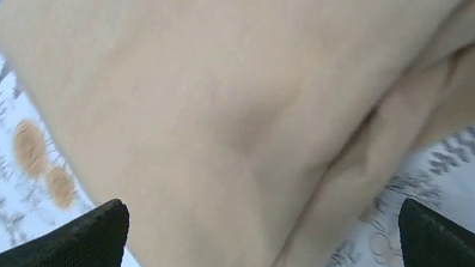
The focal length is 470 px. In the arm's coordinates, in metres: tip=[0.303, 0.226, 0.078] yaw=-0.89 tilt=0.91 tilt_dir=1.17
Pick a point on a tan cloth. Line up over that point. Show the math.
Tan cloth: at (235, 35)
Going straight down, the gripper lands at: (303, 194)
Error right in the picture ≈ -0.033 m
Error up in the picture ≈ 0.060 m
Picture right, in the arm's axes = (cos(yaw), sin(yaw)) = (cos(-0.89), sin(-0.89)) = (0.629, -0.777)
Picture up, in the arm's axes = (-sin(yaw), cos(yaw)) = (0.777, 0.629)
Move = error right × picture right + error up × picture up = -0.033 × (0.629, -0.777) + 0.060 × (0.777, 0.629) = (0.026, 0.063) m
Target = tip + move = (0.303, 0.226) + (0.026, 0.063) = (0.329, 0.289) m
Length of the move = √(0.026² + 0.063²) = 0.068 m
Lined up to begin with (within 0.02 m)? 0.068 ≥ 0.02, so no
